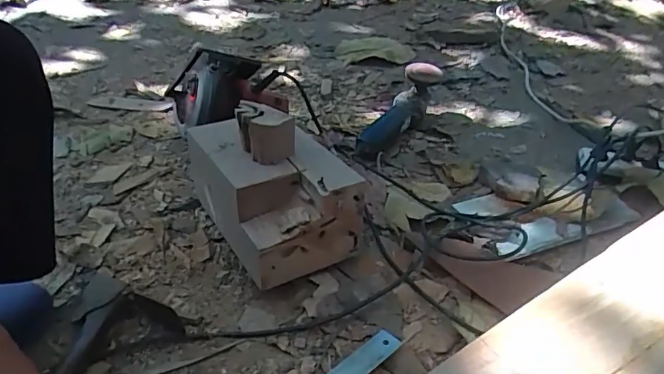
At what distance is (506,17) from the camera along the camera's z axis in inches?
63.68

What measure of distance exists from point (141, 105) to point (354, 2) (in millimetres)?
990

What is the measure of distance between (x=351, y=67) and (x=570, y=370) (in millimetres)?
1119

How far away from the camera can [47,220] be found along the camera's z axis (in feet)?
1.697

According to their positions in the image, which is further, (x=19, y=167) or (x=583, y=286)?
(x=19, y=167)

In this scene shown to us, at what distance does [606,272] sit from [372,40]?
1.233 m

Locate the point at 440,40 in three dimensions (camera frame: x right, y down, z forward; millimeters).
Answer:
(324, -437, 1432)

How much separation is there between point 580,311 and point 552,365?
5.3cm

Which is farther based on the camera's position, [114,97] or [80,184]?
[114,97]

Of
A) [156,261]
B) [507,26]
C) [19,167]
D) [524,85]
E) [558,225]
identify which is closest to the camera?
[19,167]

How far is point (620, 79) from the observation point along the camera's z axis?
4.317 ft

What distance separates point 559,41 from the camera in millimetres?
1526

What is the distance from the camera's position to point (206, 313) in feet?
2.212

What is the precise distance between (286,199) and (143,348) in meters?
0.272

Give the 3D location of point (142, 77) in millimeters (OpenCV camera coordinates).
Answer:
(-476, -275, 1211)

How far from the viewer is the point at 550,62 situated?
1.387 m

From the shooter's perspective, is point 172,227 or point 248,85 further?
point 248,85

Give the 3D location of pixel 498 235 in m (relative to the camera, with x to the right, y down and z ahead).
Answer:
(0.272, 0.079, 0.789)

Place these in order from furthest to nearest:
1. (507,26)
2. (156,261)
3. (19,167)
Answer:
(507,26) → (156,261) → (19,167)

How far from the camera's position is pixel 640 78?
4.451 feet

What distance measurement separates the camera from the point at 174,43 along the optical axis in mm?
1422

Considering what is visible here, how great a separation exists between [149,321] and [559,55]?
1.360 metres

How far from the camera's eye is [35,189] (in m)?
0.502
